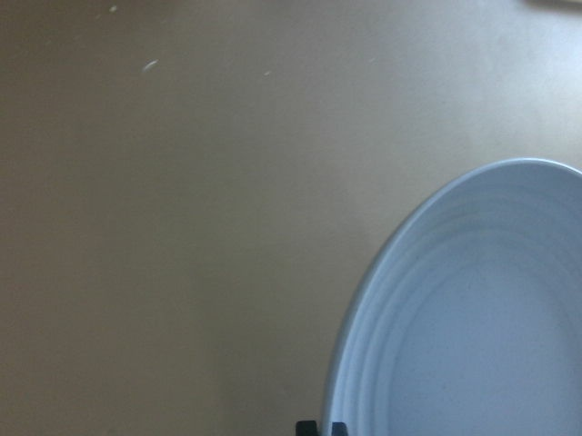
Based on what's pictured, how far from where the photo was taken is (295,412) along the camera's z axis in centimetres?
25.1

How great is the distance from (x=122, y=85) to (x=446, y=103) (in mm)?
240

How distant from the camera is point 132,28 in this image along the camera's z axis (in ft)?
0.743

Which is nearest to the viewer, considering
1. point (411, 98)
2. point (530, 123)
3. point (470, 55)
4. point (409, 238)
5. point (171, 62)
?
point (409, 238)

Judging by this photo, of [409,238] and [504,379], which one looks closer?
[409,238]

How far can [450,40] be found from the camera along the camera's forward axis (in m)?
0.343

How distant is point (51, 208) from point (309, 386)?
17.4 cm

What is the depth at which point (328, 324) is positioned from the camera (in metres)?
0.265

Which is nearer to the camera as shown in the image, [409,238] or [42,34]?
[409,238]

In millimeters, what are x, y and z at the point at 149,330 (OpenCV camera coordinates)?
(-72, 56, 215)

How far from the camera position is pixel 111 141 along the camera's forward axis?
21.7 cm

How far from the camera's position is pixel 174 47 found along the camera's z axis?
0.236 meters

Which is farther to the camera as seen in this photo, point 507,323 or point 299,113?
point 299,113

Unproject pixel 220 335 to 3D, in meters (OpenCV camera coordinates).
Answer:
(-0.039, 0.063, 0.233)

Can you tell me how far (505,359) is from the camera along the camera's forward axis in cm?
21.5

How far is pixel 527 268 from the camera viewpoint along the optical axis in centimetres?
22.0

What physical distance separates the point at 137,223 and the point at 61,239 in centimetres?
3.5

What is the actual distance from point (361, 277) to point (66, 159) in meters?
0.183

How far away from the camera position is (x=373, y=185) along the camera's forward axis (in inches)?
11.56

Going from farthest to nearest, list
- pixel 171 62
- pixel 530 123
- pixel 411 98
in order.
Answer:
pixel 530 123, pixel 411 98, pixel 171 62

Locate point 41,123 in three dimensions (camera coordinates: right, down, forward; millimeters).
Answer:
(-120, -46, 203)

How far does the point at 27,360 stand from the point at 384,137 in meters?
0.249

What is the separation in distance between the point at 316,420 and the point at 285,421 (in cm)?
2.1
